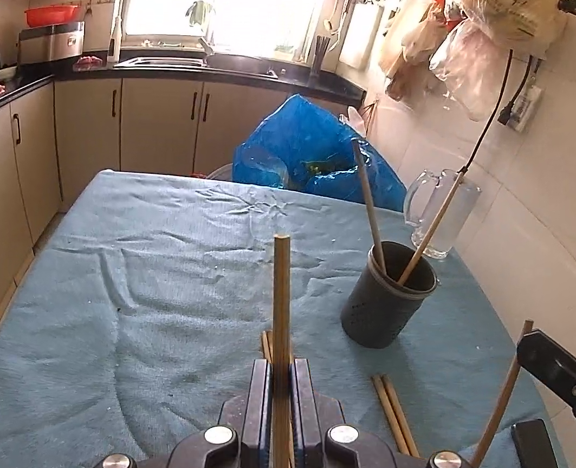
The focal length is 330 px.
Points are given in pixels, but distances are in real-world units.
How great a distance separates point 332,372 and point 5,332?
35.5cm

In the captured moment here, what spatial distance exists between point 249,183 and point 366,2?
1305mm

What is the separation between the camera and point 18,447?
0.531 feet

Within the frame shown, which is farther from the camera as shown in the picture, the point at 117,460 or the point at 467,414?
the point at 467,414

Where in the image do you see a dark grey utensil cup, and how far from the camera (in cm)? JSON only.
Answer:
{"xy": [388, 300], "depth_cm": 32.0}

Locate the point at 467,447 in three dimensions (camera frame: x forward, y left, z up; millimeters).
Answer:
(266, -200, -222)

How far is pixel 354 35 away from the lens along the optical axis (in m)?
1.472

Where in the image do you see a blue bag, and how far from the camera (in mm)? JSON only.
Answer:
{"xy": [312, 149], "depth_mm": 878}

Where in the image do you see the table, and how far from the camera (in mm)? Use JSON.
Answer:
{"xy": [122, 311], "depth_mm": 316}

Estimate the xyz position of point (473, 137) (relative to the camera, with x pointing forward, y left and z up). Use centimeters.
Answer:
(73.2, -46.8, 26.2)

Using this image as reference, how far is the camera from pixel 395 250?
0.368 meters

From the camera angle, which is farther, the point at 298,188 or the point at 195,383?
the point at 298,188

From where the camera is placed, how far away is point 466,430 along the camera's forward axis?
0.286 meters

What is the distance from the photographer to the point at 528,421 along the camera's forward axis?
11.60 inches

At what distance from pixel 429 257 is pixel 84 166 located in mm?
1570

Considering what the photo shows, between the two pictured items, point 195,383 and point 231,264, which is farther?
point 231,264

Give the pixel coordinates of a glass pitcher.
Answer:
(445, 214)

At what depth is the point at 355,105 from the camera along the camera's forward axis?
4.731ft

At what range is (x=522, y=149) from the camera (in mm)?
573

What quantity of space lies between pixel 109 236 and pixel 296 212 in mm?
304

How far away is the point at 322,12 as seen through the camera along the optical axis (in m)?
1.598

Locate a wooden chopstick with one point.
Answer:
(282, 300)
